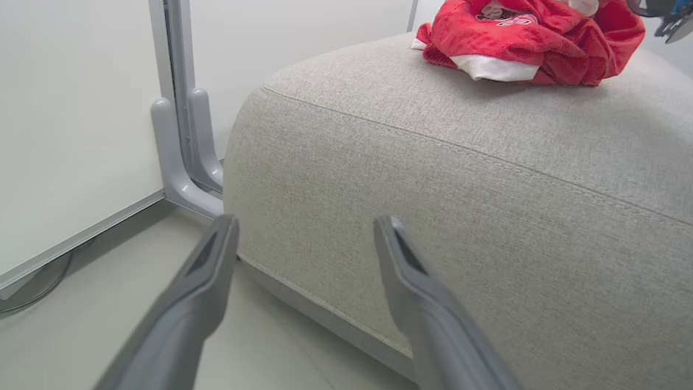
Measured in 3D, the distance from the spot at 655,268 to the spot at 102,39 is 0.621 meters.
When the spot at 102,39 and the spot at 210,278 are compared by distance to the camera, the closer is the spot at 210,278.
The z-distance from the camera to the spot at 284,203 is 0.376 meters.
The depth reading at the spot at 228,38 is 0.650 meters.
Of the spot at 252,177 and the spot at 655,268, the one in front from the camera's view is the spot at 655,268.
